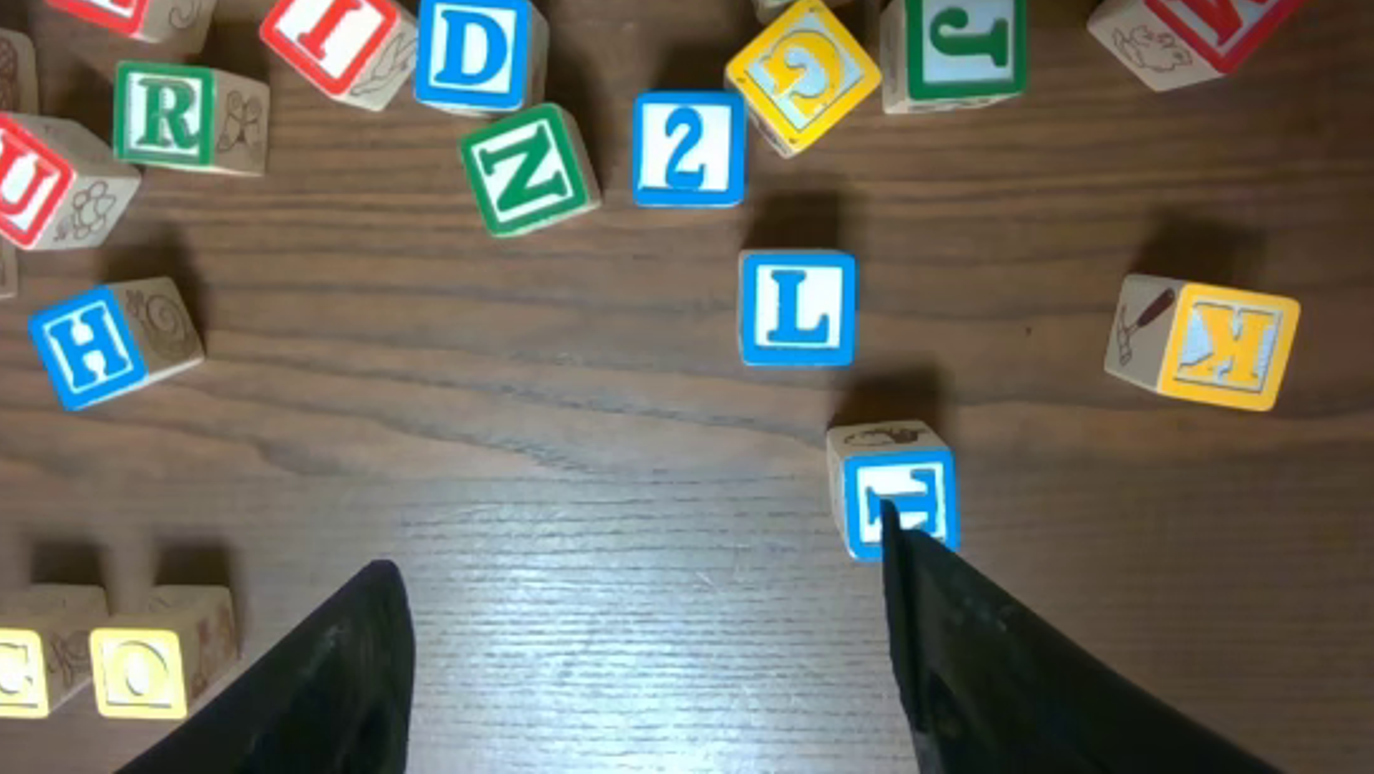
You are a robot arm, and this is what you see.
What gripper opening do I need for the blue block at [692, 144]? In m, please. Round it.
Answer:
0.03 meters
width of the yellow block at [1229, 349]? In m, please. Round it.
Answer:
0.03 meters
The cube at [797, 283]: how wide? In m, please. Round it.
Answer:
0.03 meters
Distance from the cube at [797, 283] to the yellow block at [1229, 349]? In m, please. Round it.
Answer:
0.11 meters
